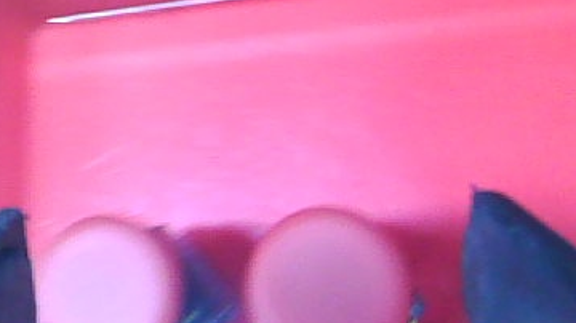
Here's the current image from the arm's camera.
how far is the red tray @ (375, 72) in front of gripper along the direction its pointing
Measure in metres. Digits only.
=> 0.160
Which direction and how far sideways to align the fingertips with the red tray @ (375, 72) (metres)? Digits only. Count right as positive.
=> 0.044
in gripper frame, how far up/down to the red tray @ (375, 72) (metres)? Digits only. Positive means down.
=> 0.036
